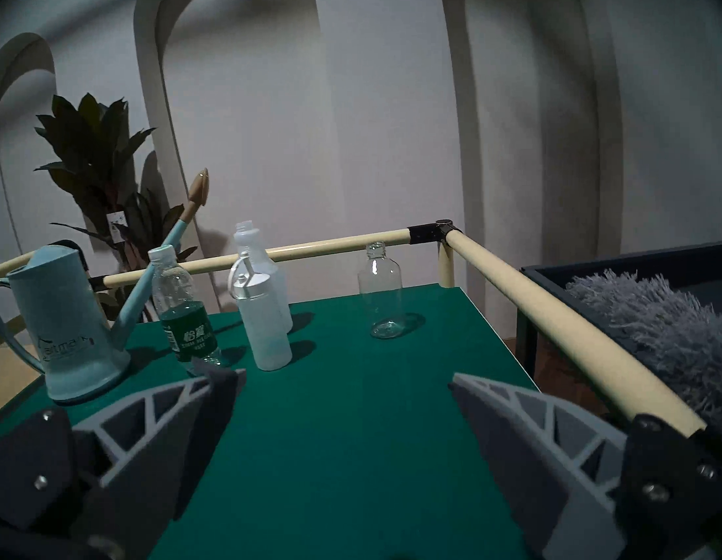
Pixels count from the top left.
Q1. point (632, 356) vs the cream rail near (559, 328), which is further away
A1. cream rail near (559, 328)

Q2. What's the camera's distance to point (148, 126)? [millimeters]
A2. 1259

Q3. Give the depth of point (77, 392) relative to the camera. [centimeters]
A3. 38.9

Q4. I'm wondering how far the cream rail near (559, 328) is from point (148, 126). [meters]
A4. 1.651

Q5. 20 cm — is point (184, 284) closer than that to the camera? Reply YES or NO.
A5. NO

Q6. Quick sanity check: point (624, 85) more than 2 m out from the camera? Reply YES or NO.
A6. NO

